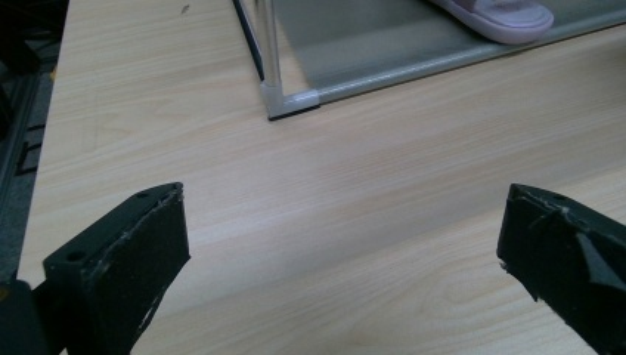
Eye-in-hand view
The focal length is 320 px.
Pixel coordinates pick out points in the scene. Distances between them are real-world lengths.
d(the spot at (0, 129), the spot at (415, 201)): 56.6 inches
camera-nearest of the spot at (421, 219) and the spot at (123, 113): The spot at (421, 219)
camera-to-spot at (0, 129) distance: 42.4 inches
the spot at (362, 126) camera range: 8.5 inches
